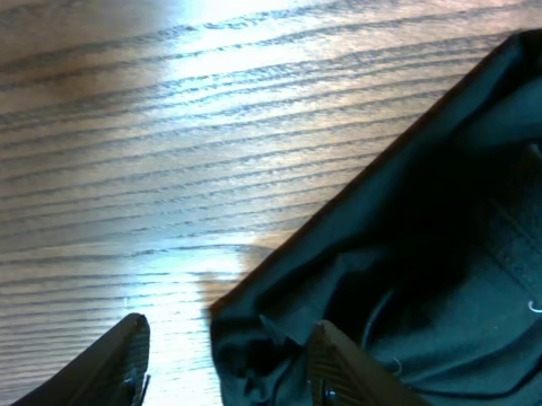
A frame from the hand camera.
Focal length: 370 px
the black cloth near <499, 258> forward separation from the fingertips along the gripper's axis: 45 mm
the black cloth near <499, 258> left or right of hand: right
